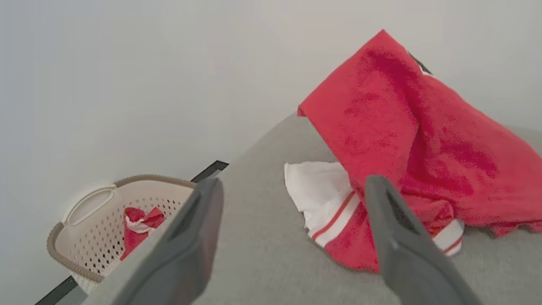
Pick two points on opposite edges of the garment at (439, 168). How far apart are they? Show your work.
Real size ≈ 19.1 cm
Edges: (326, 79), (515, 228)
Apparent size = sqrt((515 - 326)^2 + (228 - 79)^2) = 241 px
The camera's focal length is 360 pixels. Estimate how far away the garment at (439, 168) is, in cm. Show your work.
Depth = focal length * real size / apparent size = 360 * 19.1 / 241 = 28.5 cm
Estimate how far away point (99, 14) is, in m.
0.635
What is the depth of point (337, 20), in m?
0.683
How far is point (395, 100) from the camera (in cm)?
26.4
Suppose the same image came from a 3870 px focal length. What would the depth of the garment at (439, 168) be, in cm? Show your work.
Depth = focal length * real size / apparent size = 3870 * 19.1 / 241 = 306.7 cm
